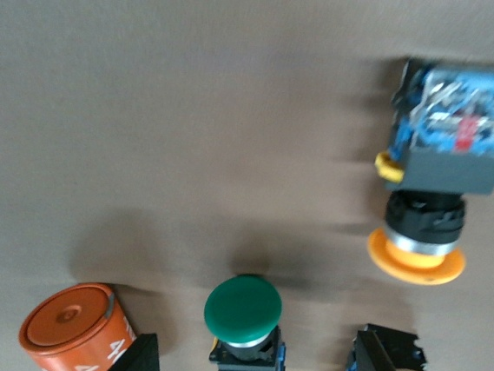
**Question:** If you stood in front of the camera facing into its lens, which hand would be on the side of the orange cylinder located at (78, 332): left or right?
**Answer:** Right.

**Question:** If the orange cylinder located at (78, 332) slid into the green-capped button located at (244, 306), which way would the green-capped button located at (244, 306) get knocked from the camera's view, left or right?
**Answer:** Right.

